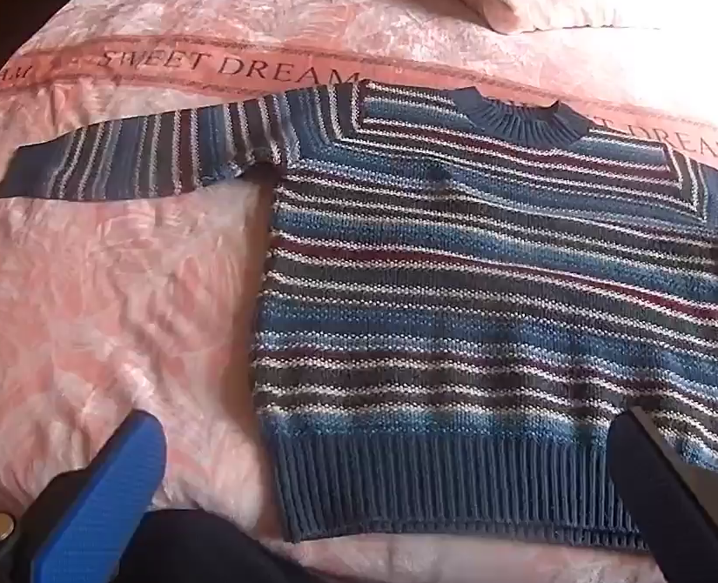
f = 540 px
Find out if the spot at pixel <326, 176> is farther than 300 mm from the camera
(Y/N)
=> Y
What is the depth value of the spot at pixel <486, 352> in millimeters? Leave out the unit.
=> 457
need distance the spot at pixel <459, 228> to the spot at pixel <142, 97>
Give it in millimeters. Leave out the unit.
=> 460
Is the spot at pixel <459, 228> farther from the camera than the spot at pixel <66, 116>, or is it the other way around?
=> spot at pixel <66, 116>
